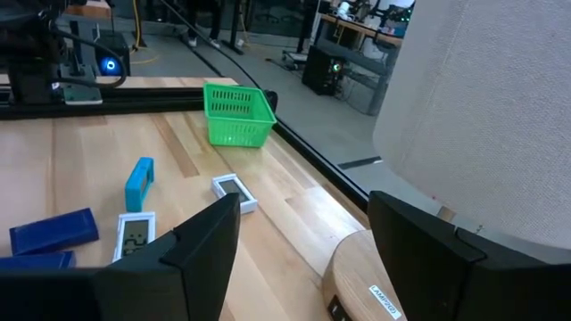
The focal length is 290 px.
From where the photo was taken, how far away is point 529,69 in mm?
118

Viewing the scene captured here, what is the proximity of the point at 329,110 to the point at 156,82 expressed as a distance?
2639 mm

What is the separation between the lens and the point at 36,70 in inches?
15.99

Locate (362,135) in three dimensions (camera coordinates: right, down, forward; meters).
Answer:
(0.747, -0.225, 2.731)

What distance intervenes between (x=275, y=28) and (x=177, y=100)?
4618 mm

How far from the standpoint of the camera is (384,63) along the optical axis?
3.260 metres

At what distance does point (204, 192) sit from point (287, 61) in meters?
4.008

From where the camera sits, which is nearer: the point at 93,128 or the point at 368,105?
the point at 93,128

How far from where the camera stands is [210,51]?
3839 mm

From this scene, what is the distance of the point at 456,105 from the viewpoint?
0.142 metres

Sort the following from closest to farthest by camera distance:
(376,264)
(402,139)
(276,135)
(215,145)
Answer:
1. (402,139)
2. (376,264)
3. (215,145)
4. (276,135)

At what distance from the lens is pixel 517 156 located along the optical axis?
13.0 cm

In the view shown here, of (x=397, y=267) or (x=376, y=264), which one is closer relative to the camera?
(x=397, y=267)

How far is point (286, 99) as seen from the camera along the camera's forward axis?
3108 mm

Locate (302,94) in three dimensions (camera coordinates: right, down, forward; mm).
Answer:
(225, -744, 3329)

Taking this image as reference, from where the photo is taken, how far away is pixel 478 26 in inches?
5.02

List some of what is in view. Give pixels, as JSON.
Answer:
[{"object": "white block", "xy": [234, 187]}]

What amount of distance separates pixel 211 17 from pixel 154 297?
14.786ft
